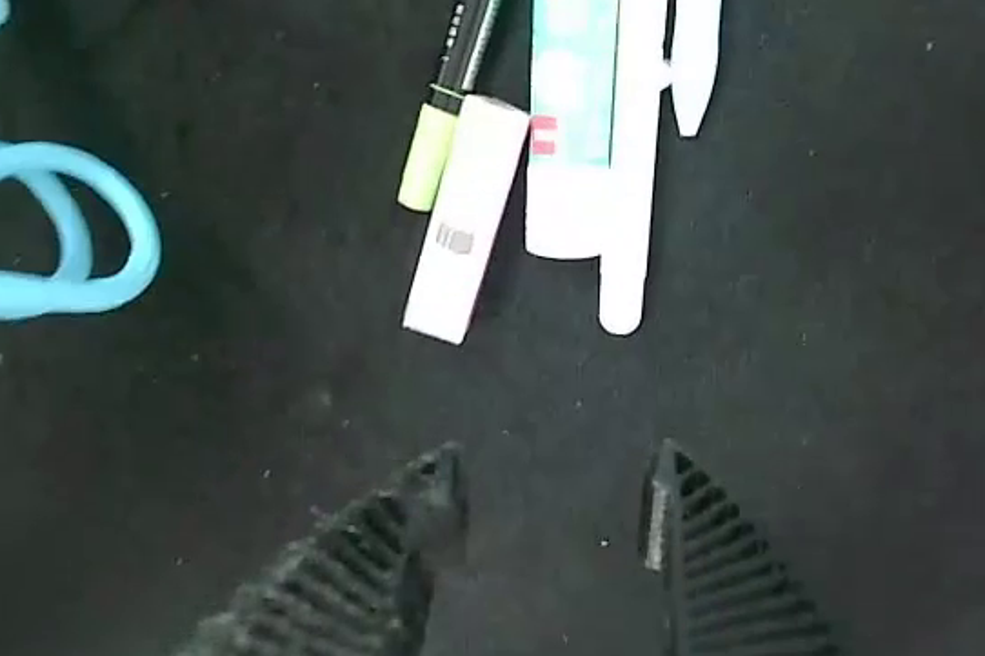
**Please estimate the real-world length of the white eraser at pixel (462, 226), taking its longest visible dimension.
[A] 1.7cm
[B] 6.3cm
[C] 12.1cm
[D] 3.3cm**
[B] 6.3cm

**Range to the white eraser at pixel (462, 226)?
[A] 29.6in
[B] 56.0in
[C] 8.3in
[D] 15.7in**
[C] 8.3in

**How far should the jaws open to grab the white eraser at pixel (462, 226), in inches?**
0.7in

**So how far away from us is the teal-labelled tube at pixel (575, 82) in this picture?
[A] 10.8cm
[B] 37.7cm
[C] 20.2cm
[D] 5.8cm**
[C] 20.2cm

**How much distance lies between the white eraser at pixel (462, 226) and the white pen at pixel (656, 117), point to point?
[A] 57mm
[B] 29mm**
[A] 57mm

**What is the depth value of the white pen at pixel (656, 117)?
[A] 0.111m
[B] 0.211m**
[B] 0.211m

